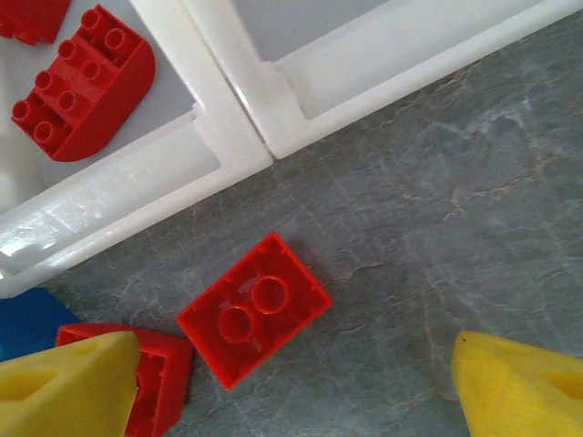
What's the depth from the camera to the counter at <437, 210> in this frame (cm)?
13.5 centimeters
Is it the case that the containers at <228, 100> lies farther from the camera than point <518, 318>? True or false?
False
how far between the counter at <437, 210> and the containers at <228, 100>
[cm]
8.7 centimeters
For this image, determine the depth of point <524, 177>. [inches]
5.1 inches
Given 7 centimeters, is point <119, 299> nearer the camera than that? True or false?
False
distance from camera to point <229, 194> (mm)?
153 millimeters
